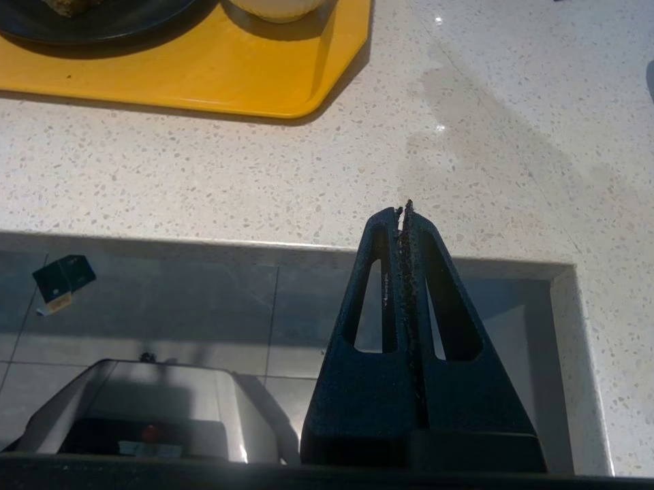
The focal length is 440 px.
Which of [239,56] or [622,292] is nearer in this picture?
[622,292]

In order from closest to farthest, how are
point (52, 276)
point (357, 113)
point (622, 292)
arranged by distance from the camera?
point (622, 292), point (357, 113), point (52, 276)

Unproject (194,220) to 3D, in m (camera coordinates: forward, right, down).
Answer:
(0.294, -0.087, -0.016)

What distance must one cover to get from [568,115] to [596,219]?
0.09 meters

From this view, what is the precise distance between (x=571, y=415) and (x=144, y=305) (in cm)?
108.5

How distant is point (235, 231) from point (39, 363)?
1072 millimetres

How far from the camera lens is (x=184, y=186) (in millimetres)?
304

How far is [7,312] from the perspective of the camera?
1.15 metres

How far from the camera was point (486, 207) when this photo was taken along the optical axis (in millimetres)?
298

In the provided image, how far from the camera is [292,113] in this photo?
314 millimetres

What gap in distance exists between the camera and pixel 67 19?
347 millimetres

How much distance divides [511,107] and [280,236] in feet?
0.68

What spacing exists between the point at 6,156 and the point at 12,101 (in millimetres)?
48

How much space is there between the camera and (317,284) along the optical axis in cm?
116.1

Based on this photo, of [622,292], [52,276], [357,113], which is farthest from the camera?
[52,276]

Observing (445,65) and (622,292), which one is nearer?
(622,292)

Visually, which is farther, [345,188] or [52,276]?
[52,276]

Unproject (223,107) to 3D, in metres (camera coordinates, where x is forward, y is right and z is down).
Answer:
(0.319, -0.075, -0.099)

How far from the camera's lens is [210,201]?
299mm

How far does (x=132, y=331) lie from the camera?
44.23 inches

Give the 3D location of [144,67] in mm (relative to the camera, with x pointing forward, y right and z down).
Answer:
(343, -140, -137)

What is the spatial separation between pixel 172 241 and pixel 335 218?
108 mm

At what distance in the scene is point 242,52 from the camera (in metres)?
0.35
